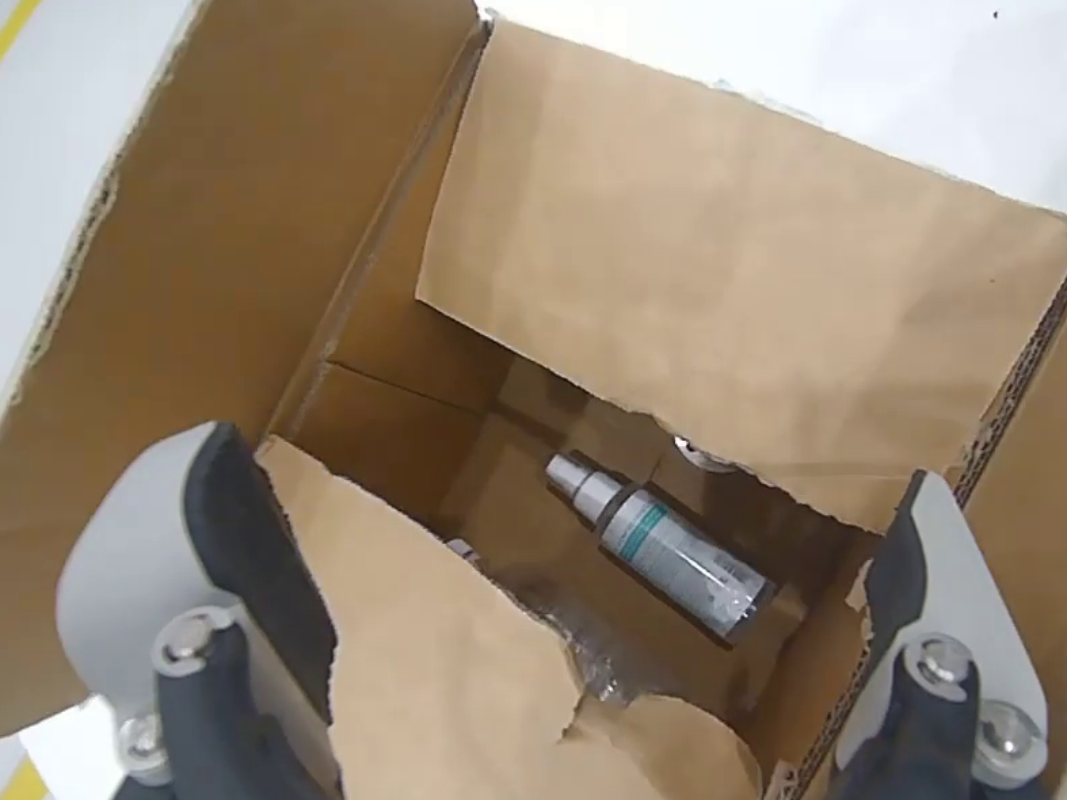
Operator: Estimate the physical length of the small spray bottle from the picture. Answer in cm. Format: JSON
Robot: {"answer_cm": 13.6}
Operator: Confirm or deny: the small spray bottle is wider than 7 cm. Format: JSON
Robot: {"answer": false}
